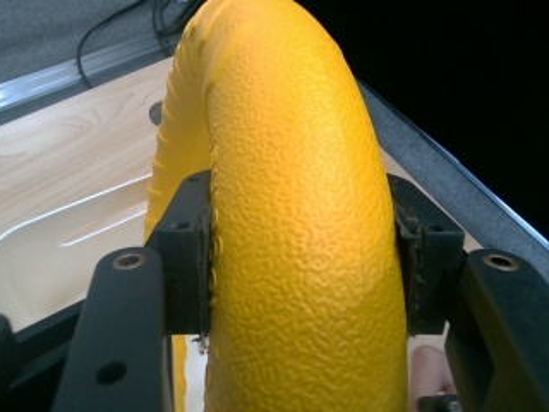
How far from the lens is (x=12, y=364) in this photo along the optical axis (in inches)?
2.48

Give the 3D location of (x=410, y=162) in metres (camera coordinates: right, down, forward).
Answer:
(0.521, -0.167, 1.426)

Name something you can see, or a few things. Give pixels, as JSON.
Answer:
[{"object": "yellow ring", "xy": [294, 215]}]

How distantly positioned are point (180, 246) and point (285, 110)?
0.037m

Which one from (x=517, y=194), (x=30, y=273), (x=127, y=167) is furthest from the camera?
(x=517, y=194)

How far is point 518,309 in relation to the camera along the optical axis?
0.209 ft

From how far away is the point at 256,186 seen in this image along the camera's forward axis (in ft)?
0.258

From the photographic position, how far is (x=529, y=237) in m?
1.447

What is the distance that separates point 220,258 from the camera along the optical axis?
7.9cm

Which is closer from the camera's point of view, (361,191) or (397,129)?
(361,191)

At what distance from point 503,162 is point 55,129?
4.459ft

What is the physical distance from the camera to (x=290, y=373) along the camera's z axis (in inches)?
2.63

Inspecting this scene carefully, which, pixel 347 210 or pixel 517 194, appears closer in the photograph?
pixel 347 210

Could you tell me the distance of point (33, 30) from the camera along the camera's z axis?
4.216 feet

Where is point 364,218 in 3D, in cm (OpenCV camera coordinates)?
(1.8, 0.3, 7.6)

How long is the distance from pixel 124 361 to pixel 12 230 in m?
0.242

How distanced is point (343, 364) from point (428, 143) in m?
1.553

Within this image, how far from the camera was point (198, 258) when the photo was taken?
78mm
